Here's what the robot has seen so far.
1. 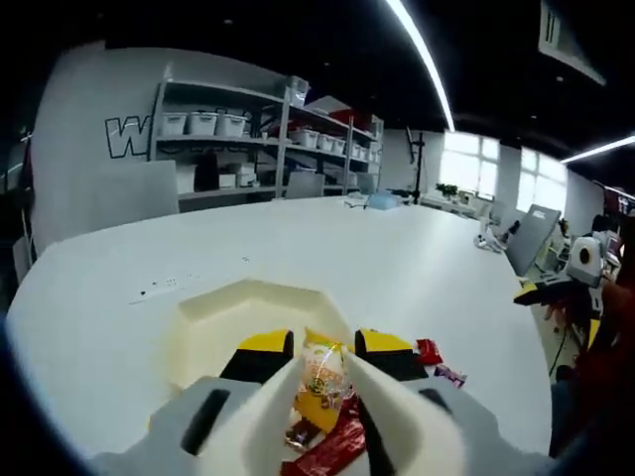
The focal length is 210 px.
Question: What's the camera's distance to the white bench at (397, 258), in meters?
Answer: 0.498 m.

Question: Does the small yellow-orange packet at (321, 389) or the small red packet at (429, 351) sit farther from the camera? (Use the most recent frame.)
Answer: The small red packet.

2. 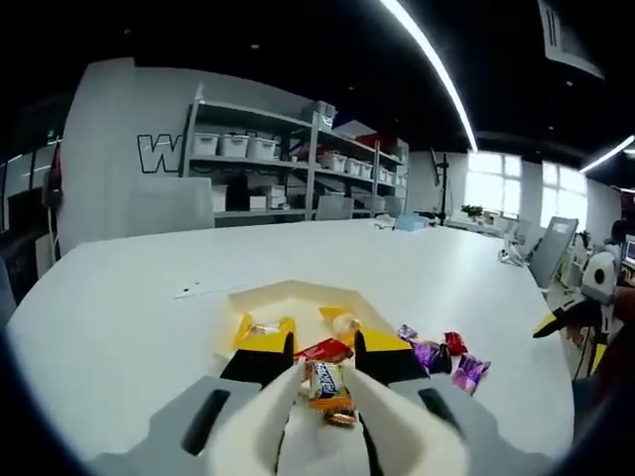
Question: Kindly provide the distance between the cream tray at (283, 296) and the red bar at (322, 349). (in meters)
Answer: 0.137 m.

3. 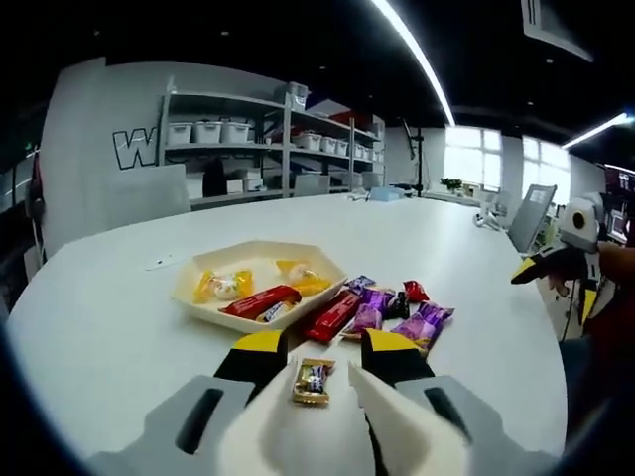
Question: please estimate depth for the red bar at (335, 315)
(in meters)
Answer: 0.190 m.

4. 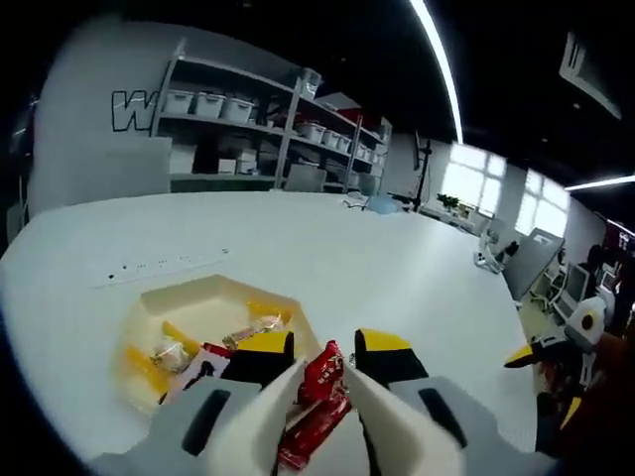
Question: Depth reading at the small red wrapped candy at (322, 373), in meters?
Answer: 0.106 m.

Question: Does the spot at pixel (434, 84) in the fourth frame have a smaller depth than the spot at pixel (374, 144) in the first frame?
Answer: Yes.

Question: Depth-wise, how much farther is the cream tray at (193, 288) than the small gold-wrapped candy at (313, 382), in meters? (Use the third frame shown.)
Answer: 0.101 m.

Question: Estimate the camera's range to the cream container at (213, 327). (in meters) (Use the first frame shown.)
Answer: 0.212 m.

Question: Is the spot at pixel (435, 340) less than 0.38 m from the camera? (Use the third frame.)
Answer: Yes.

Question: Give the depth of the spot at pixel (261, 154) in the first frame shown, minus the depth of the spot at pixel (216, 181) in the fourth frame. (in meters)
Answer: 0.376 m.

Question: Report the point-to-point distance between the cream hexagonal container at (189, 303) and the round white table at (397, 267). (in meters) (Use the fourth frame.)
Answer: 0.429 m.

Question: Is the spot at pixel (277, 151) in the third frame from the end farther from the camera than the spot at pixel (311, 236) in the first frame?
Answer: Yes.

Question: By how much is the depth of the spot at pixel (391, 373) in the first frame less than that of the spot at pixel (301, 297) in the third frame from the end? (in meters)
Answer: 0.249 m.

